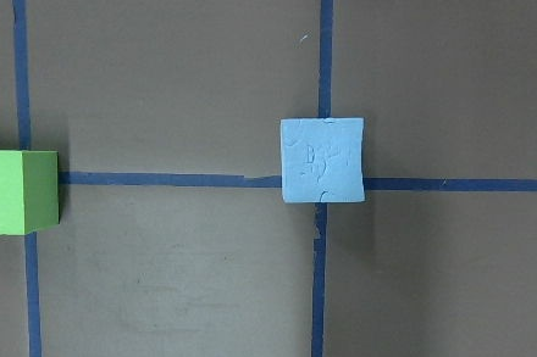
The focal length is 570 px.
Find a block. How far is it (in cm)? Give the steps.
Location: (321, 146)
Edges: (321, 118), (323, 201)
Span in the image = sqrt((323 - 321)^2 + (201 - 118)^2) = 83 px
Physical span ≈ 5.7 cm
Depth = focal length * physical span / span in the image = 570 * 5.7 / 83 = 39.1 cm
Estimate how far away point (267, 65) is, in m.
0.44
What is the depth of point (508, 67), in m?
0.45
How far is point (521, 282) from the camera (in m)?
0.47
